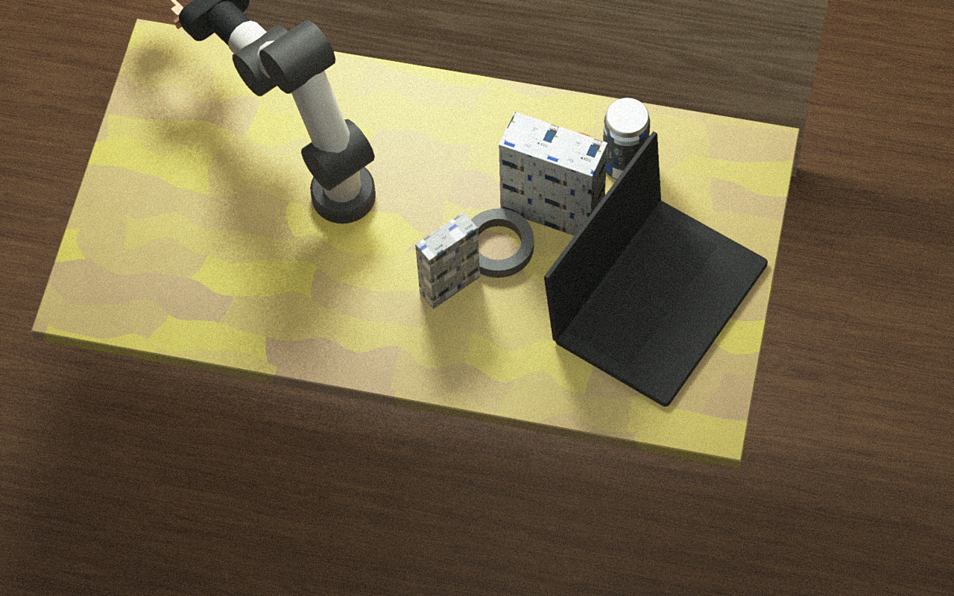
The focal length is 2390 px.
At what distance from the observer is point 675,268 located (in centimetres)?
380.9

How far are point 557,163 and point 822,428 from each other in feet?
3.386

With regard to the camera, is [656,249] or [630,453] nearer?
[656,249]

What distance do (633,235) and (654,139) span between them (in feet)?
0.616

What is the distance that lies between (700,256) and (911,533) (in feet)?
2.780

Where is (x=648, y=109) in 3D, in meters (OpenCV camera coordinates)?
(0.285, -0.314, 3.968)

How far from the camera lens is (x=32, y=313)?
4606 mm

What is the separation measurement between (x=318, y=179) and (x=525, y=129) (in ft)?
1.128

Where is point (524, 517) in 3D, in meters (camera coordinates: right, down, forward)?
(0.087, 0.403, 4.381)

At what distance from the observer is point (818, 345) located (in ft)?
14.881

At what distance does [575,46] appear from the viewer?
4.480 m

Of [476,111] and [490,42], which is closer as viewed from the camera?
[476,111]

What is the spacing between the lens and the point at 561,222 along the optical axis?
12.577 feet

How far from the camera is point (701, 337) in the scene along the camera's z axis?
3750mm

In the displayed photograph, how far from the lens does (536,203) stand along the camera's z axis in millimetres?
3815

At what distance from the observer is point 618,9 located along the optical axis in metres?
4.346

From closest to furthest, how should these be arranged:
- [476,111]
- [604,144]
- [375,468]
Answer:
[604,144]
[476,111]
[375,468]
